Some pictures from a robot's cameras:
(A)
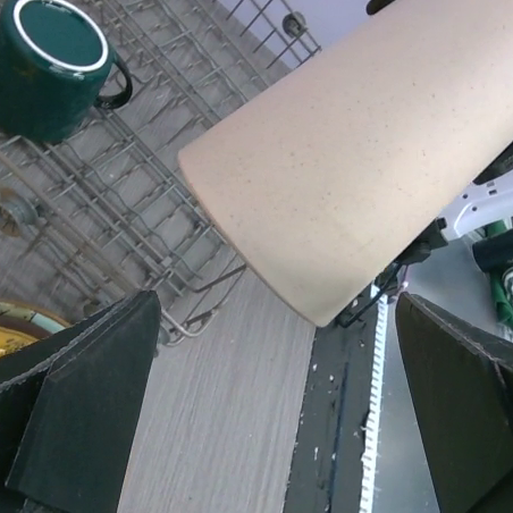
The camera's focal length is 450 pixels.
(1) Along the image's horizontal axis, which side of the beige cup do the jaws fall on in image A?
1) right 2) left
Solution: 2
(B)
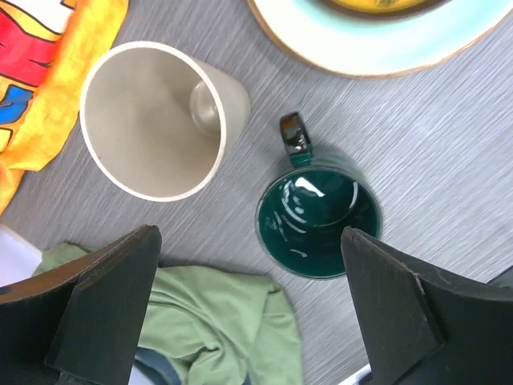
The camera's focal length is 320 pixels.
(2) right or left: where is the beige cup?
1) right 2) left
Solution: 2
